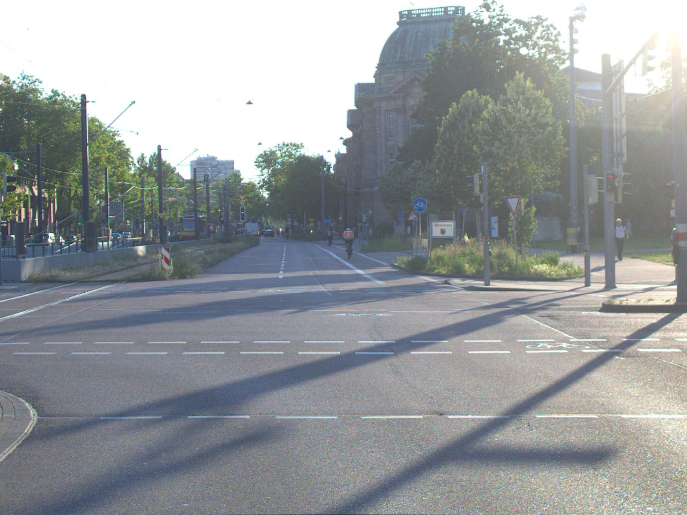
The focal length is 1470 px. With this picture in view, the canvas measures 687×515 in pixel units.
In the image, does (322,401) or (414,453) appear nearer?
(414,453)

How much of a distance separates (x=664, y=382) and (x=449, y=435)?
14.5 ft

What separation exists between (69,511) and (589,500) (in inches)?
115

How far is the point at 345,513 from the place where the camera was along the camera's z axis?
26.2 feet

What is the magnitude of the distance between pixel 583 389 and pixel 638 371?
1.85 metres

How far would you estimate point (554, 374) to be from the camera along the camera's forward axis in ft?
51.2

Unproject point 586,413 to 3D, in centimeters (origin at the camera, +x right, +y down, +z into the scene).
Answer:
(209, 133, 1265)

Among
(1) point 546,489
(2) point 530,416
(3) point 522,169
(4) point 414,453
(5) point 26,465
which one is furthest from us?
(3) point 522,169

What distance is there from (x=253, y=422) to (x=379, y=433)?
3.97ft

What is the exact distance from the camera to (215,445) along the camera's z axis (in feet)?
34.1

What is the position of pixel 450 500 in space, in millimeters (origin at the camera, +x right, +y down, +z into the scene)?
(615, 1384, 8453)

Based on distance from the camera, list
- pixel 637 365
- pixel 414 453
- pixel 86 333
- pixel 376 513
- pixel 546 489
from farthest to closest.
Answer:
pixel 86 333 > pixel 637 365 > pixel 414 453 > pixel 546 489 > pixel 376 513

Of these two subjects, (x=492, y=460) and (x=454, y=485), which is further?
(x=492, y=460)

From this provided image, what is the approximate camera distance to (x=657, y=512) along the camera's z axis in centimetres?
799

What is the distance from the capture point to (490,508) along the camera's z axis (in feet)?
26.7

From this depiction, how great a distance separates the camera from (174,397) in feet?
44.3

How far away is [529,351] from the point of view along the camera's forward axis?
18.5 meters

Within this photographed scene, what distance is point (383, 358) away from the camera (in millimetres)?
17697

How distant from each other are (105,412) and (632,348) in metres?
8.65

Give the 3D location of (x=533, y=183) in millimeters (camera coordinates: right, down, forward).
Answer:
(7176, -2764, 55723)

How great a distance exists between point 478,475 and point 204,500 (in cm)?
185

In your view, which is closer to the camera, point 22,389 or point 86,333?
point 22,389

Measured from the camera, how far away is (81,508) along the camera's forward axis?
8.15 m
